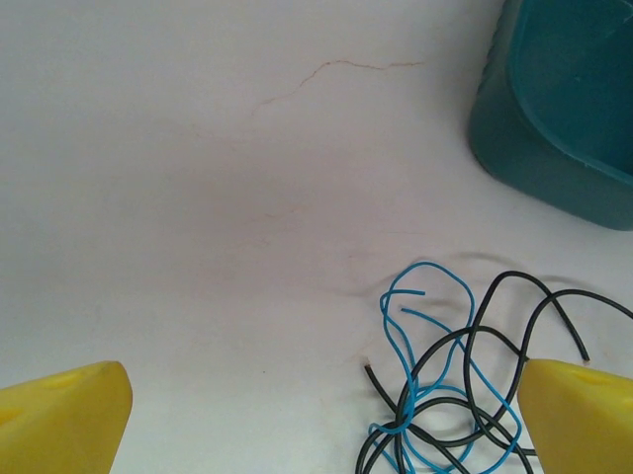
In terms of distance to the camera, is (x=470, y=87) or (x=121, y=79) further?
(x=470, y=87)

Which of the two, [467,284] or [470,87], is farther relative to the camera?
[470,87]

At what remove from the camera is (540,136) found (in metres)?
0.190

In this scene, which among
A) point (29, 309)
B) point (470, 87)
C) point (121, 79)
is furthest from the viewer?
point (470, 87)

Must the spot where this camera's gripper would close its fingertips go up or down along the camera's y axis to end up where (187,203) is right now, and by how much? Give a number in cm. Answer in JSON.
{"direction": "up", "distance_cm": 5.3}

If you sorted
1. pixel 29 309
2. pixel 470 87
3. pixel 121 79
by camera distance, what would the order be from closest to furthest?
1. pixel 29 309
2. pixel 121 79
3. pixel 470 87

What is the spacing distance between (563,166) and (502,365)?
0.116 metres

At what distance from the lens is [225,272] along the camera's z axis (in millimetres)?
210

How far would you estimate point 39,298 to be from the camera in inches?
7.51

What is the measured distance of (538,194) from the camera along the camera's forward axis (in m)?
0.239

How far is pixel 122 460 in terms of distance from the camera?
18.0 centimetres

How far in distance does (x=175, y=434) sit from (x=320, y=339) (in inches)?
3.33

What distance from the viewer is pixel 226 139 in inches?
8.98

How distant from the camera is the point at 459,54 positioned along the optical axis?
27.3 cm

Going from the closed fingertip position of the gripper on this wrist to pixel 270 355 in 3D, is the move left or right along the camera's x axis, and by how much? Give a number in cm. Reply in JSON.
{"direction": "left", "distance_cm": 2.6}

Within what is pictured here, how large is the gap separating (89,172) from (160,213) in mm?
45

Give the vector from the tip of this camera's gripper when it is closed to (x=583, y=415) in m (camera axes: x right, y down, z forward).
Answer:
(0.048, -0.001, -0.022)

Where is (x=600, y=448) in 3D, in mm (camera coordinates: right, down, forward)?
(50, 37, 68)

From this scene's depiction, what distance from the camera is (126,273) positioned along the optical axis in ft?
0.659

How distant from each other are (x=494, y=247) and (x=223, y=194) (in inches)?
6.60

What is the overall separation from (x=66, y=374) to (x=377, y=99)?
0.745 ft

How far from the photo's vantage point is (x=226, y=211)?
218 millimetres

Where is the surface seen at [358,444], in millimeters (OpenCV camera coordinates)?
(21, 108, 200)

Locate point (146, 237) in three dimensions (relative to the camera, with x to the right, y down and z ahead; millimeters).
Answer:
(-91, 1, 207)

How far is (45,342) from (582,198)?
0.295 metres

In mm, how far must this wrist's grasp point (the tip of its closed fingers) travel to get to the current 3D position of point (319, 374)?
118

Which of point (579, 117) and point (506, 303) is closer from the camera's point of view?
point (506, 303)
